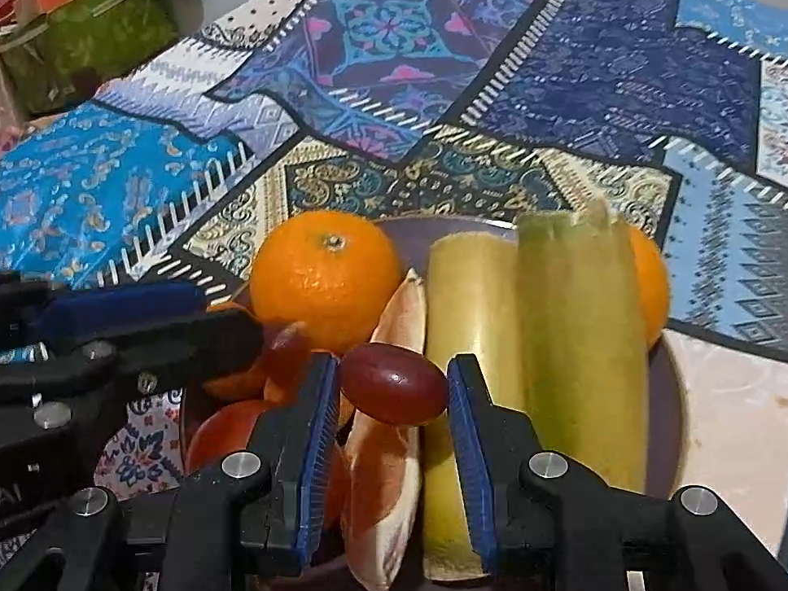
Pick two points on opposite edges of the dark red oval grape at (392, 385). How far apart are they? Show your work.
Actual size ≈ 1.8 cm
Endpoints: (381, 422), (405, 348)
Size in pixels = √((405 - 381)² + (422 - 348)²) = 78 px
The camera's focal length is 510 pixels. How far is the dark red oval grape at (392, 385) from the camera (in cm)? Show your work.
Depth = focal length · actual size / size in pixels = 510 · 1.8 / 78 = 11.8 cm
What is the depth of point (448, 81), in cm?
37.0
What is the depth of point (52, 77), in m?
1.173
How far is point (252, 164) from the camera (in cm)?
31.3
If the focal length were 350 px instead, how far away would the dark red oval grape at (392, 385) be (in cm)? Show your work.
Depth = focal length · actual size / size in pixels = 350 · 1.8 / 78 = 8.1 cm
